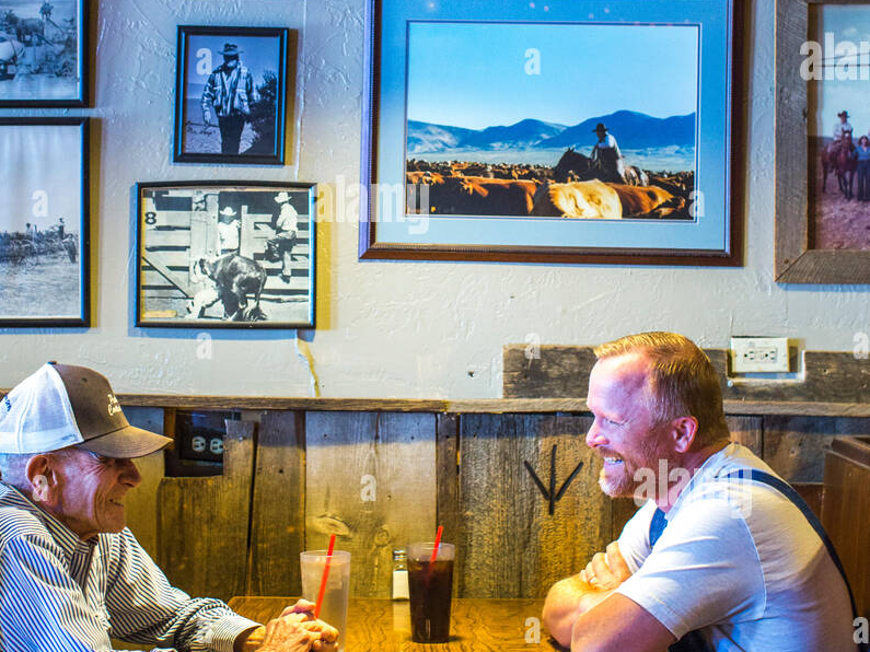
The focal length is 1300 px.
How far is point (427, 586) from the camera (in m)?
2.646
